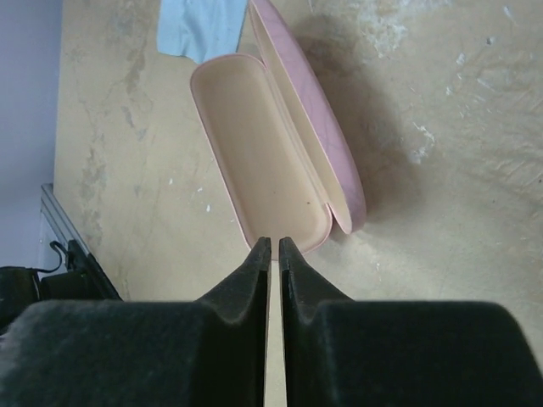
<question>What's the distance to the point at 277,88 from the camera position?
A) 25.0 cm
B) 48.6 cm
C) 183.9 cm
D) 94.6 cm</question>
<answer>A)</answer>
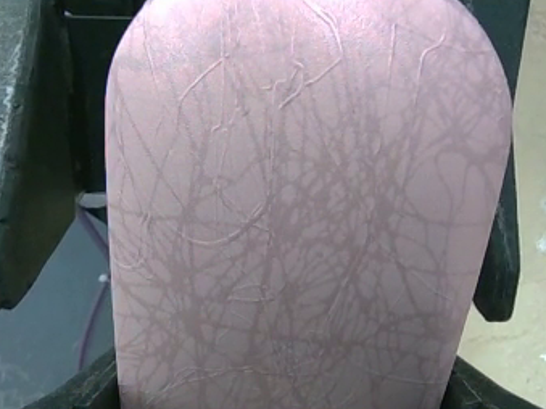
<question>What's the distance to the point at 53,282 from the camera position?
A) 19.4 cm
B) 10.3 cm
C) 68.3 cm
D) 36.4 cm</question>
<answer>C)</answer>
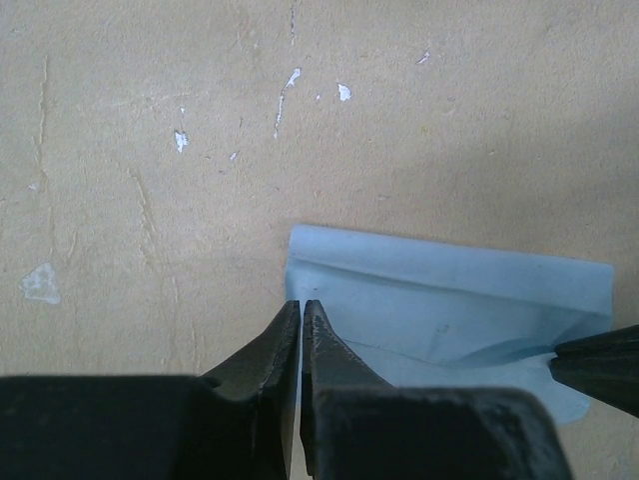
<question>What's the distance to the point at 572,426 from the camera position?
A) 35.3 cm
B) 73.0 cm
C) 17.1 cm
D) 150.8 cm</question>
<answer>C)</answer>
